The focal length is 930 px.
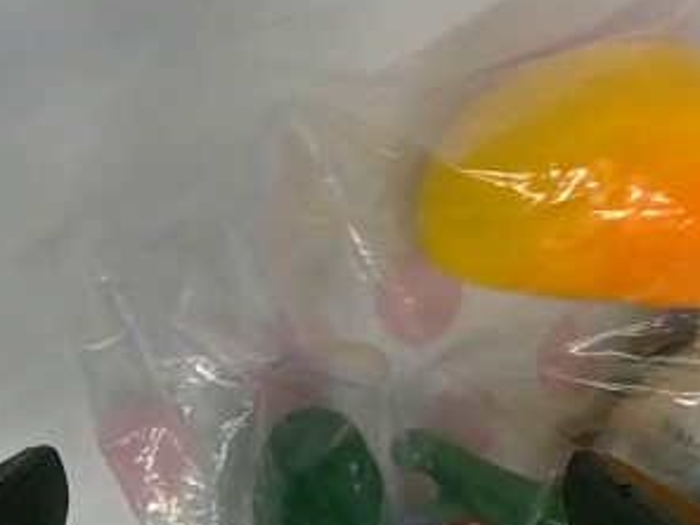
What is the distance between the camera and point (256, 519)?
207 millimetres

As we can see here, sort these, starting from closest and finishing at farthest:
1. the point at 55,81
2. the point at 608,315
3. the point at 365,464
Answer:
1. the point at 55,81
2. the point at 365,464
3. the point at 608,315

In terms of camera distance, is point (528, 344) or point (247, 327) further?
point (528, 344)

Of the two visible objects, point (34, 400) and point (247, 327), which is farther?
point (247, 327)

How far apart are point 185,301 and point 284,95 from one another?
0.164 feet

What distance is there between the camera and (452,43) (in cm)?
22.4

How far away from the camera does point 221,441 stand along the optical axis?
8.39 inches

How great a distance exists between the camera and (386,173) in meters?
0.221

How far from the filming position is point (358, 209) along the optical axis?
0.219m

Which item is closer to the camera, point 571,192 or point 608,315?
point 571,192

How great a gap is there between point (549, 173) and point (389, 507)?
82mm

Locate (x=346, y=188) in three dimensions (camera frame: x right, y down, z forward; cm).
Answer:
(-0.1, -1.7, 21.7)

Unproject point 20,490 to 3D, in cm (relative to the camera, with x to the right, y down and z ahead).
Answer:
(-4.6, 3.1, 12.4)

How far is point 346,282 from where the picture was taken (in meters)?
0.222

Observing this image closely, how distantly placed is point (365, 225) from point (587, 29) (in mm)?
78

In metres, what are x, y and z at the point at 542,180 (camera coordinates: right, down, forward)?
(0.040, -0.017, 0.196)

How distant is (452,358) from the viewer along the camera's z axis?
0.241 meters

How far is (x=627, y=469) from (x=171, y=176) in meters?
0.111

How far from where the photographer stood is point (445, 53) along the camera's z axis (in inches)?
8.78

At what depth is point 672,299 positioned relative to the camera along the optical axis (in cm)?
21.8

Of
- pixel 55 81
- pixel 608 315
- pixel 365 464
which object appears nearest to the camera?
pixel 55 81

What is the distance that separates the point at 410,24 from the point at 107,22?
69 millimetres

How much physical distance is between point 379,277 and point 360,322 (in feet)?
0.039
